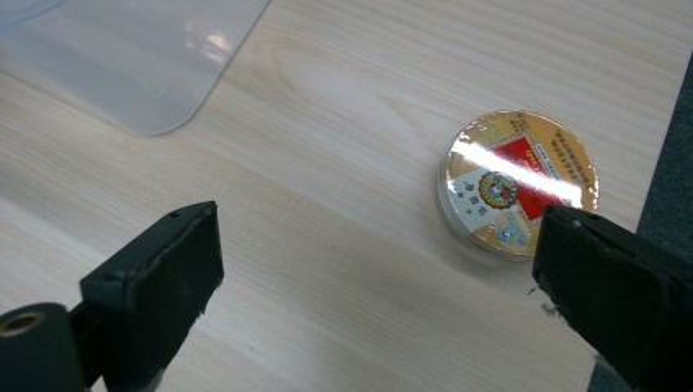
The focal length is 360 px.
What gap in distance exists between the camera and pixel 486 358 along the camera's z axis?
165 mm

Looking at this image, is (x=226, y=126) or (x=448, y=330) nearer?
(x=448, y=330)

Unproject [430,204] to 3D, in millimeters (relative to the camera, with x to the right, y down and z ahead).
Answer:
(44, 5, 184)

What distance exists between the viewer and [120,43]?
0.691 feet

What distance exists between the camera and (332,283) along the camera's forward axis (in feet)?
0.573

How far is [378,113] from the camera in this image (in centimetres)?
19.7

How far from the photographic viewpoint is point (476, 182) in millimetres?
162

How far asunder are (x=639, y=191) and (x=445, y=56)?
12.6 cm

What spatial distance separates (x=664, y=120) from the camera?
0.635 ft

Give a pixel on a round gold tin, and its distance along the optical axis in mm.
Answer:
(515, 185), 161 mm

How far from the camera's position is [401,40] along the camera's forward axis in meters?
0.209

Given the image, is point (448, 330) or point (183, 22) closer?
point (448, 330)

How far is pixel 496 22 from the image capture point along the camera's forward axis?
0.691 feet

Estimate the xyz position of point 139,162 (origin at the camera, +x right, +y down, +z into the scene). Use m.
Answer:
(-0.112, -0.018, 0.192)

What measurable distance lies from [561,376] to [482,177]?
3.89 inches

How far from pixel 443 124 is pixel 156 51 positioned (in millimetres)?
173

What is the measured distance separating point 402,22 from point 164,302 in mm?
202

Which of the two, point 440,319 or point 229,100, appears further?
point 229,100

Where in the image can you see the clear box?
(147, 56)
